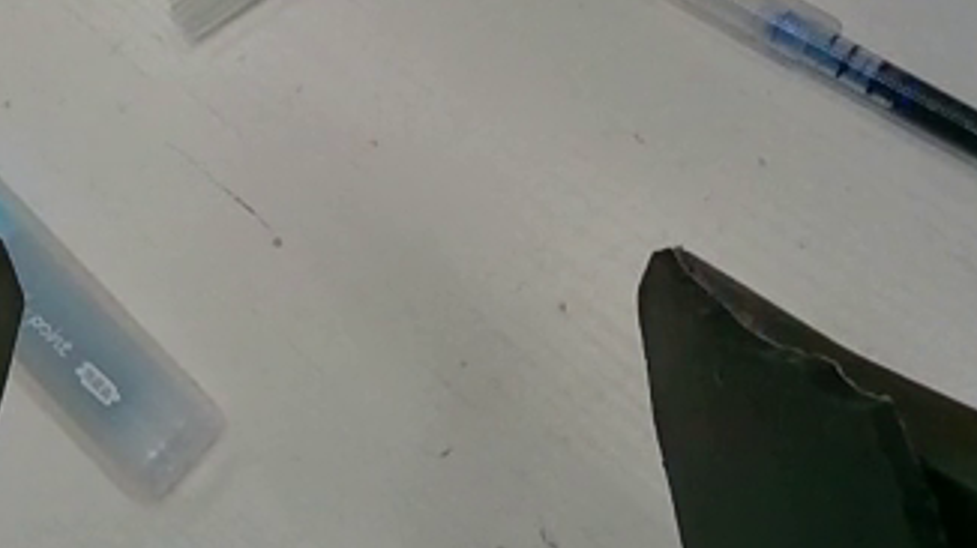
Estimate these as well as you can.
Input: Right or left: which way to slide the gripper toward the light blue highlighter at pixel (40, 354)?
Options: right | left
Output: left
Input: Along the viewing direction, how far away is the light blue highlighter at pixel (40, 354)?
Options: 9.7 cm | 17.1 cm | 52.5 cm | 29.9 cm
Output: 29.9 cm
